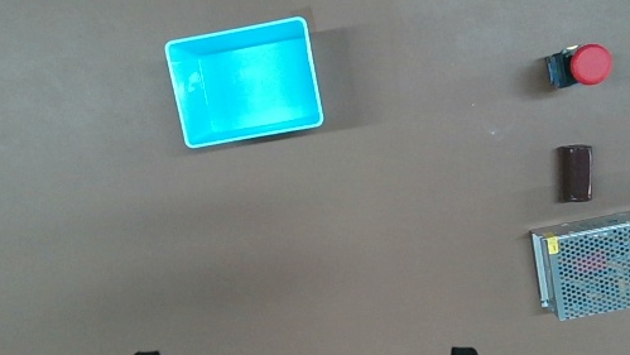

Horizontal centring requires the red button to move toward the left.
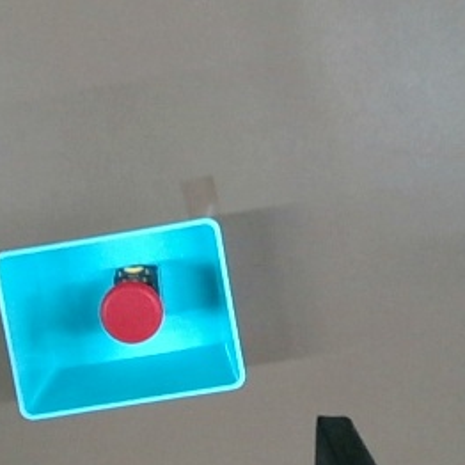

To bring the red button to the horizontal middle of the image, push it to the right.
